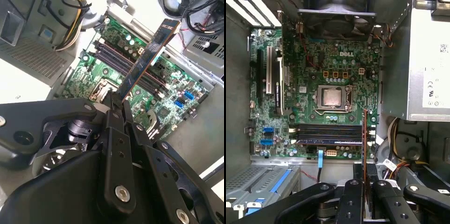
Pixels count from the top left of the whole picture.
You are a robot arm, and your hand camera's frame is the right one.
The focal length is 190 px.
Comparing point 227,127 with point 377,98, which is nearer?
point 227,127

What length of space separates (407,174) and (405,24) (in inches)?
9.20

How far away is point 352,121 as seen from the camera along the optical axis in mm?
359

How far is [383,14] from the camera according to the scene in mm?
255

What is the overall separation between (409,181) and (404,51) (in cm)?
20.6

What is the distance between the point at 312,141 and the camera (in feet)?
1.123

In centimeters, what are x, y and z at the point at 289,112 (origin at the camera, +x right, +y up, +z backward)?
(-8.4, 0.0, -32.6)

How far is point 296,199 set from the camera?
0.314ft

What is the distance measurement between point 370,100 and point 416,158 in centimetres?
15.5

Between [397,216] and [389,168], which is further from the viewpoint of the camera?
[389,168]

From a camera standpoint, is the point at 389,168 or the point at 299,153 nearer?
the point at 389,168

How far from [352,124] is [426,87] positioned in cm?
17.2

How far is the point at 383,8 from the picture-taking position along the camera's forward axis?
0.238 meters

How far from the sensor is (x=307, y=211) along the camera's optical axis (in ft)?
0.318

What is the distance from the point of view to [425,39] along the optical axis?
207 mm

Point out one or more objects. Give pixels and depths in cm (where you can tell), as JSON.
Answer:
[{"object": "ram", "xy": [364, 136]}, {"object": "grey power-supply box", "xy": [437, 64], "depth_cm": 20.8}]

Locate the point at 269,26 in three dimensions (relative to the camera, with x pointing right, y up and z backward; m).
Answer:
(-0.127, 0.159, -0.350)

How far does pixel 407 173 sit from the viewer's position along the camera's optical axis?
30.3cm
